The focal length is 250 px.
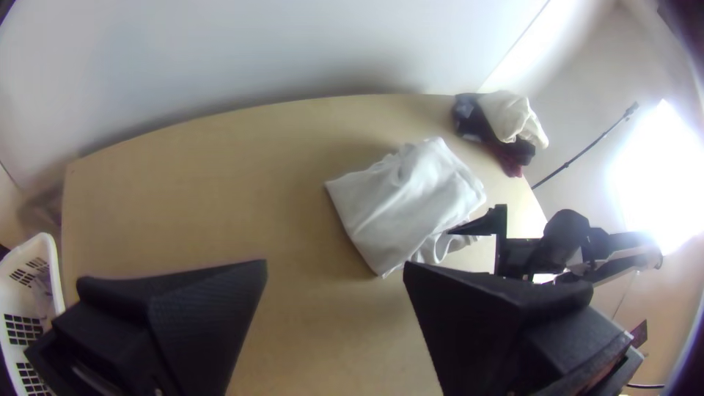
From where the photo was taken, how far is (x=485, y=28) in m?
0.617

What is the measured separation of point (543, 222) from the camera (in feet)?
2.023

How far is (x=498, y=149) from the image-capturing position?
0.636 m

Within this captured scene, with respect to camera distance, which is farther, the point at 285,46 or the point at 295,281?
the point at 285,46

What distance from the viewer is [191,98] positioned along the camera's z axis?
0.495 meters

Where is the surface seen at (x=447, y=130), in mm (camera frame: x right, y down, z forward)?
(315, -203, 634)

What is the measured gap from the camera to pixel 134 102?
0.407 meters

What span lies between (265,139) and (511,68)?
48.48 inches

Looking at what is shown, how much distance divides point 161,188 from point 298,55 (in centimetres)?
42.9

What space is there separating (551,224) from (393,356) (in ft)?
1.046

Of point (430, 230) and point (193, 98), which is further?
point (193, 98)

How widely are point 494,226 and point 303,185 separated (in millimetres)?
317

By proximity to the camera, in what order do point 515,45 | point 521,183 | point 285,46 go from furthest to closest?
point 515,45 → point 521,183 → point 285,46

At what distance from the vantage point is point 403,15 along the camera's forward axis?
0.512m

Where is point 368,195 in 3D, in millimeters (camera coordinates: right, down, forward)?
(58, -13, 425)

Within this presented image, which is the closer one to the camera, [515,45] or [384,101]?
[384,101]

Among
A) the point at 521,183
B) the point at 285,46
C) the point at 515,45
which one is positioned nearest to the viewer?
the point at 285,46

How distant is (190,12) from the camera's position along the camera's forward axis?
0.313 metres

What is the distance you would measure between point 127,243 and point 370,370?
0.430 metres

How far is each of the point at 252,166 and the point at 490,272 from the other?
534 mm

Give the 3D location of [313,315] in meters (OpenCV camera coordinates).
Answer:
(-0.030, 0.164, 0.342)

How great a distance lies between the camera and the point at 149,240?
1.026 ft

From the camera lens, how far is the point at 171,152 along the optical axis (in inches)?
15.13
